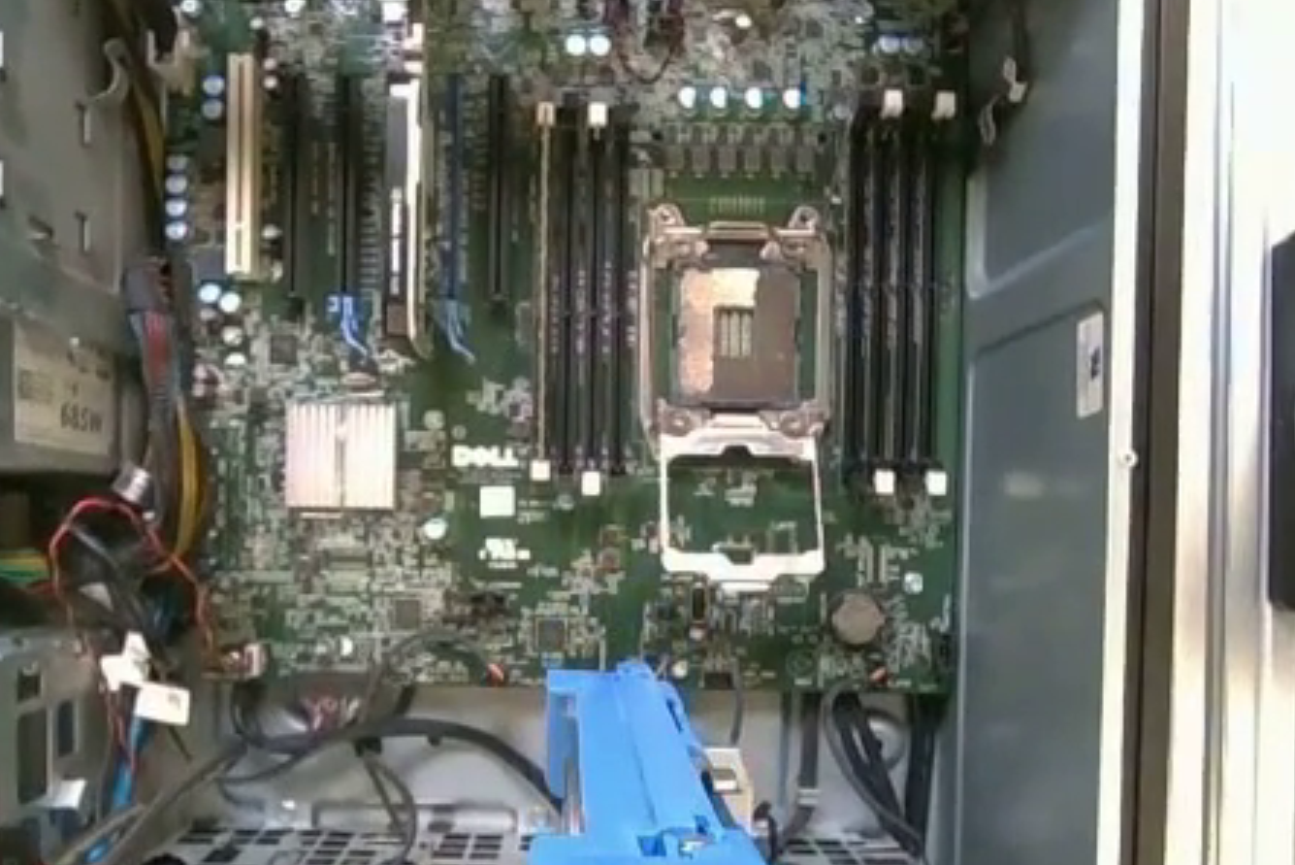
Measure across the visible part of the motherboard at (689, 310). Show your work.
True size: about 31.2 cm
Opposite edges: (194, 305), (960, 313)
Size in pixels = sqrt((960 - 194)^2 + (313 - 305)^2) = 766 px
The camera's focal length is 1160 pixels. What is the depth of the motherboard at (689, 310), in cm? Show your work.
Distance = focal length * true size / size in pixels = 1160 * 31.2 / 766 = 47.2 cm
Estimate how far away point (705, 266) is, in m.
0.47
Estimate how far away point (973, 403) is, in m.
0.46
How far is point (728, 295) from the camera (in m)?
0.47
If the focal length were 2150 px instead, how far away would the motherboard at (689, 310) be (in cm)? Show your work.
Distance = focal length * true size / size in pixels = 2150 * 31.2 / 766 = 87.6 cm
